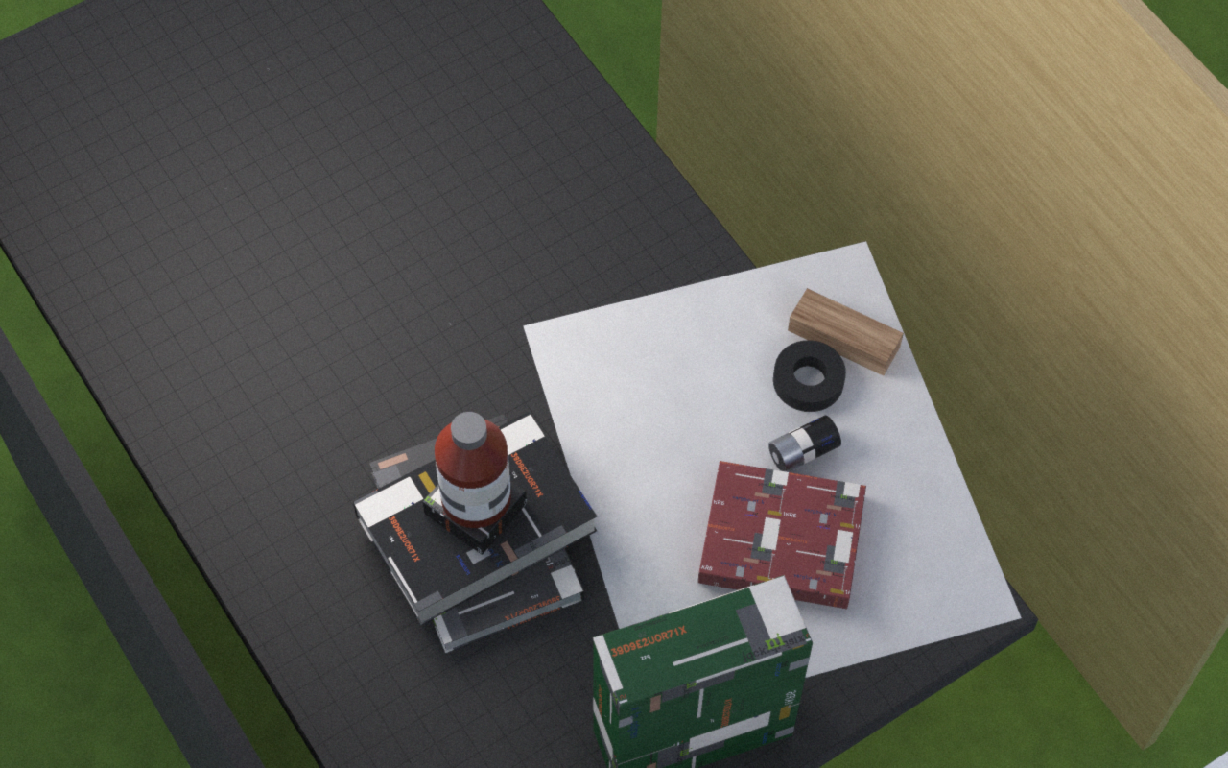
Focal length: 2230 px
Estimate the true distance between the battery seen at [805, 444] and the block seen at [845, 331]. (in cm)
13 centimeters
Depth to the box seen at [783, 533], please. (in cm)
204 centimeters
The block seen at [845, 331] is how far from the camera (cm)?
215 centimeters
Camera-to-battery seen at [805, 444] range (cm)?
208 centimeters
